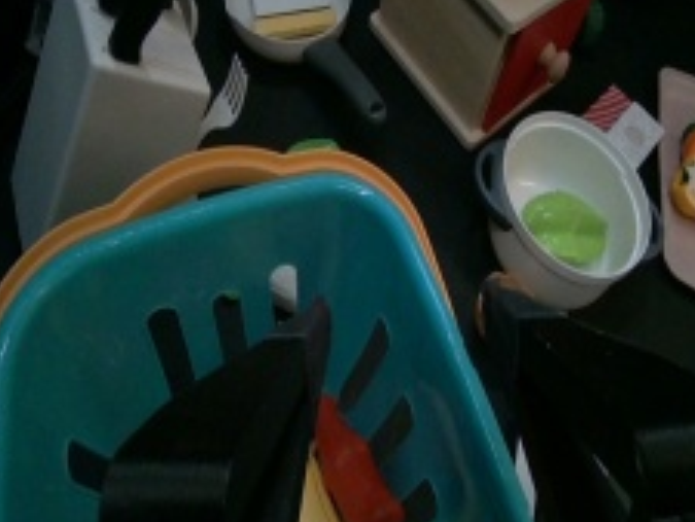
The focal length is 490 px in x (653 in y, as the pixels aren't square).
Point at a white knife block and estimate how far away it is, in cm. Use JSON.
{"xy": [100, 84], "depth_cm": 24.8}
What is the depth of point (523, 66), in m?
0.398
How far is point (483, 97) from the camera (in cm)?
39.3
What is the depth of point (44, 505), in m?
0.191
